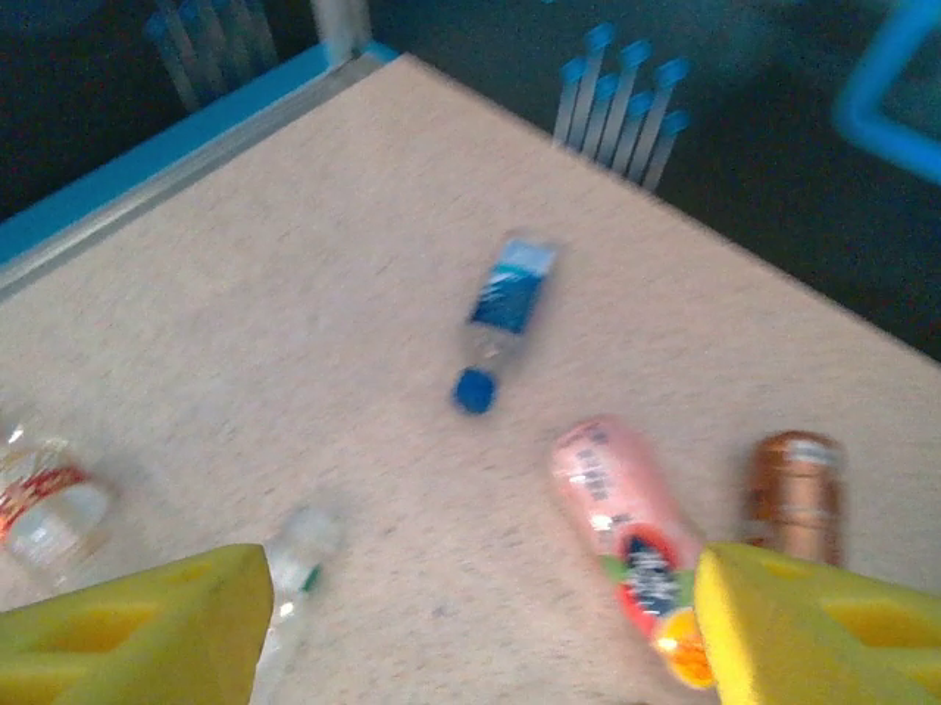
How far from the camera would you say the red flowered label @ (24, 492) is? 35.2 centimetres
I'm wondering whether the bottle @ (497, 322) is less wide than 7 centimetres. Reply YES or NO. YES
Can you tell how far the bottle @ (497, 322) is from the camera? 43.0 centimetres
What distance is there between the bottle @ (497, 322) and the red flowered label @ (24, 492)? 32.5 centimetres
